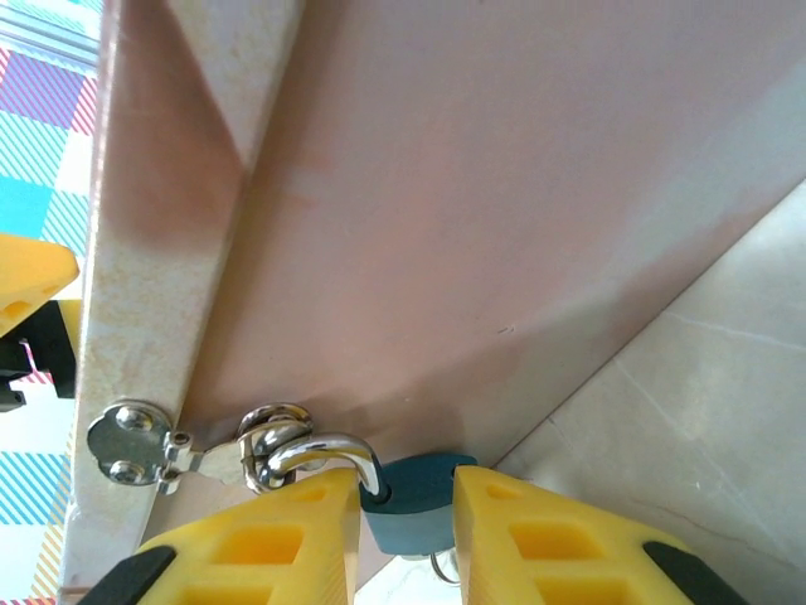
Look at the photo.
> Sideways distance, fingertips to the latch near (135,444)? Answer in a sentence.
The off-center distance of the latch near (135,444) from the gripper centerline is 0.041 metres left.
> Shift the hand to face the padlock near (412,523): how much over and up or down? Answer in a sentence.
You point straight at the padlock near (412,523) after moving 0.002 metres right and 0.009 metres down.
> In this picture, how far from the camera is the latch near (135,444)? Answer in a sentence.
In this image, the depth of the latch near (135,444) is roughly 0.075 metres.
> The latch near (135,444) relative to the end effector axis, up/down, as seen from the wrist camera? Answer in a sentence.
For the arm to point straight at the latch near (135,444), its up/down shift in the gripper's own frame is 0.020 metres up.
